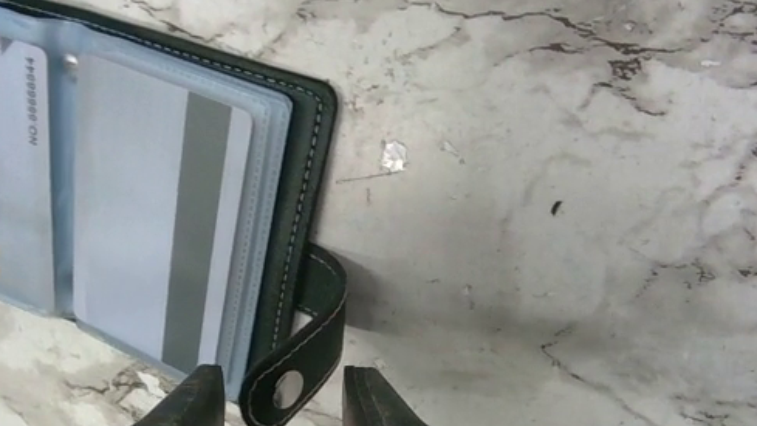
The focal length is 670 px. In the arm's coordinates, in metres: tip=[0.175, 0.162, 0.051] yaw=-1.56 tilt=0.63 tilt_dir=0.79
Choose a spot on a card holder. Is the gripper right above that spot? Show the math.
Card holder: at (107, 151)
Going straight down, the gripper lands at: (287, 376)
Offset right in the picture ~ -0.070 m
Offset up in the picture ~ 0.038 m
Picture right, in the arm's axes = (cos(yaw), sin(yaw)) = (cos(-1.56), sin(-1.56)) = (0.011, -1.000)
Picture up, in the arm's axes = (-sin(yaw), cos(yaw)) = (1.000, 0.011)
Move = offset right * picture right + offset up * picture up = -0.070 * (0.011, -1.000) + 0.038 * (1.000, 0.011) = (0.037, 0.070) m
Target = tip + move = (0.175, 0.162) + (0.037, 0.070) = (0.212, 0.232) m
Distance to move = sqrt(0.037**2 + 0.070**2) = 0.079 m
Lined up (within 0.02 m)? 0.079 >= 0.02, so no
